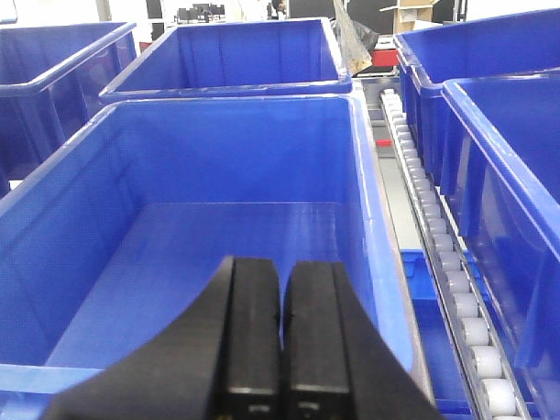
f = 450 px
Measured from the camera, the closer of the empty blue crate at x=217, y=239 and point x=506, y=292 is point x=506, y=292.
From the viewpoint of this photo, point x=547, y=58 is 0.906m away.
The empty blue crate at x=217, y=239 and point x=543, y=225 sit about 0.381m from each other.
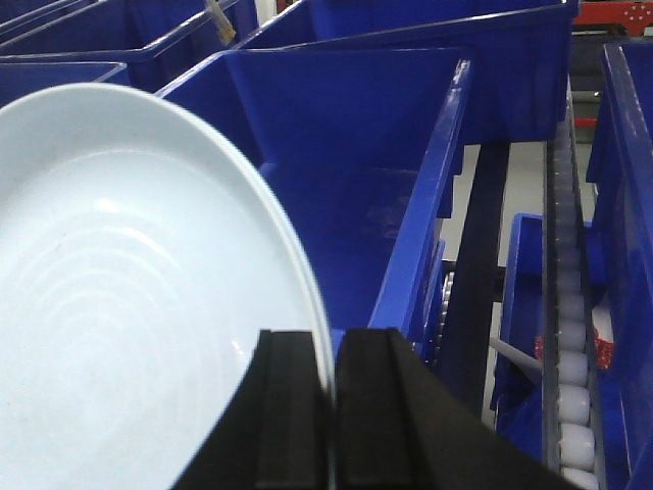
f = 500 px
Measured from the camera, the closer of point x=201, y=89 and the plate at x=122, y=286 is the plate at x=122, y=286.
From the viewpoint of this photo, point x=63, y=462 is 0.178m away.
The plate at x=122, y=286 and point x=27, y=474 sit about 0.075m from each other.
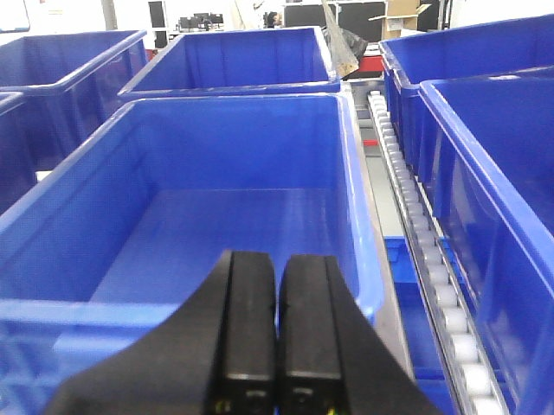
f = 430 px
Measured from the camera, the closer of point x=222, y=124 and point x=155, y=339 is point x=155, y=339.
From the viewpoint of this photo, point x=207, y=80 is 1.131m away.
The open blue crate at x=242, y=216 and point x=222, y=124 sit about 0.145m from each other.
